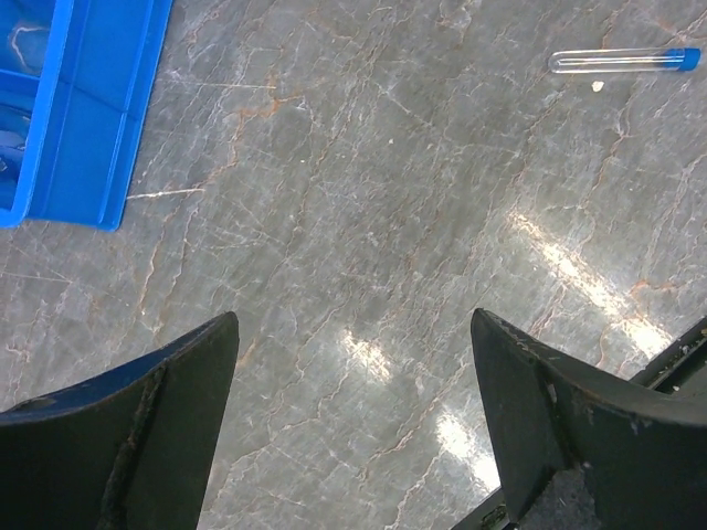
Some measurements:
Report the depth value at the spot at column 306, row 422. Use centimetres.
about 30 centimetres
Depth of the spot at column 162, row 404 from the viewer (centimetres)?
about 9 centimetres
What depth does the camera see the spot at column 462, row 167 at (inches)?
about 11 inches
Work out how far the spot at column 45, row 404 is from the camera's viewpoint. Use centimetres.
about 7 centimetres
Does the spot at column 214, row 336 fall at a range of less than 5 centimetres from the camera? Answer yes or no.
no
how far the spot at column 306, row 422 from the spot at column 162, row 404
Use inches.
about 9 inches
